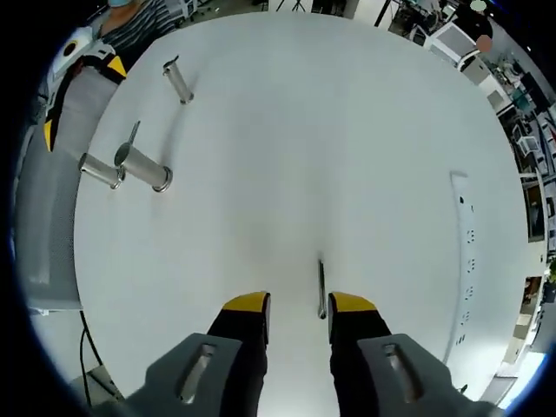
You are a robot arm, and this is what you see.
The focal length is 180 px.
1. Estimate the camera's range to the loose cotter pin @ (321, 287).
14.2 centimetres
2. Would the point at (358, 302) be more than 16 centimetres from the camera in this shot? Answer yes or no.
no
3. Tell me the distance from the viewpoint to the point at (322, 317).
13.7 centimetres
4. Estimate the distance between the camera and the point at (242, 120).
16.4 centimetres
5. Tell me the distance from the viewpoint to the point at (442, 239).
15.7 centimetres
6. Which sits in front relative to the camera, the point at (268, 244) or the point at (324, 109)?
the point at (268, 244)
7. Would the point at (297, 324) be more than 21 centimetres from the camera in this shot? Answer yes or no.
no
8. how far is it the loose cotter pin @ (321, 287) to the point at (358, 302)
5.8 centimetres
